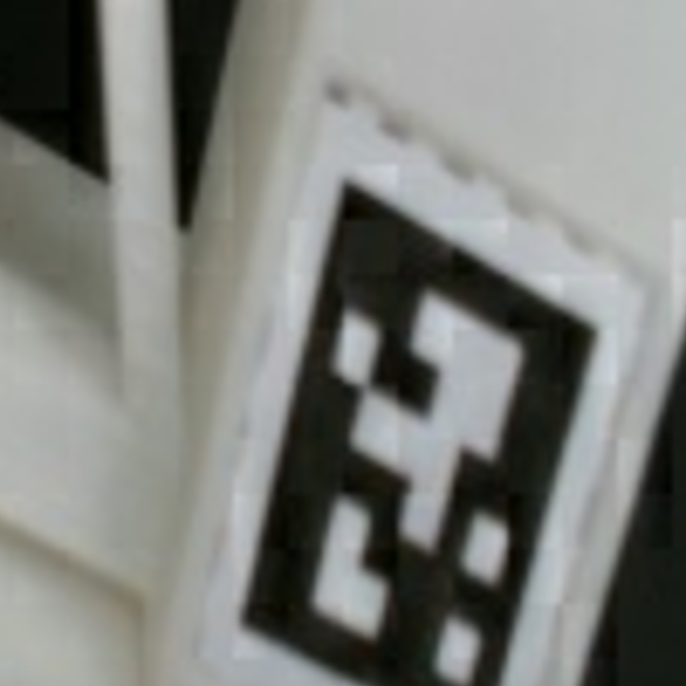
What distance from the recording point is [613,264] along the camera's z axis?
0.097 meters

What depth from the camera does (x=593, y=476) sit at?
99 mm

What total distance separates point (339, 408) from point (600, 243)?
0.023 m

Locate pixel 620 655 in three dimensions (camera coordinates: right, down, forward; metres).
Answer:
(0.046, 0.029, 0.189)

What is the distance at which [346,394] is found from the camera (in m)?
0.093

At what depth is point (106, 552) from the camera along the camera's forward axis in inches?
3.84

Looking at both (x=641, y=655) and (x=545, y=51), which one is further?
(x=641, y=655)

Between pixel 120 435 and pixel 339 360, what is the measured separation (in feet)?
0.068

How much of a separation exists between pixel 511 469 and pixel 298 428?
1.9 cm

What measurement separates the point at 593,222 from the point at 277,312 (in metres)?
0.027

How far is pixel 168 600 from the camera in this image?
0.093 metres

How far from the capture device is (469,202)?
93 millimetres

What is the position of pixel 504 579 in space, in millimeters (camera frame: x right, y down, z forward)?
(14, 12, 98)

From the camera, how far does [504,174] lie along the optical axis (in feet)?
0.308

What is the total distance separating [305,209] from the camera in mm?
91

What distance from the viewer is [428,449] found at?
0.312 ft

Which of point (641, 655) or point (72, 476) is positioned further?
point (641, 655)

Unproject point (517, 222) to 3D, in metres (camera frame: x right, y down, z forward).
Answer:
(0.014, -0.006, 0.095)

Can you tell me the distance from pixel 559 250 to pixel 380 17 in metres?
0.019
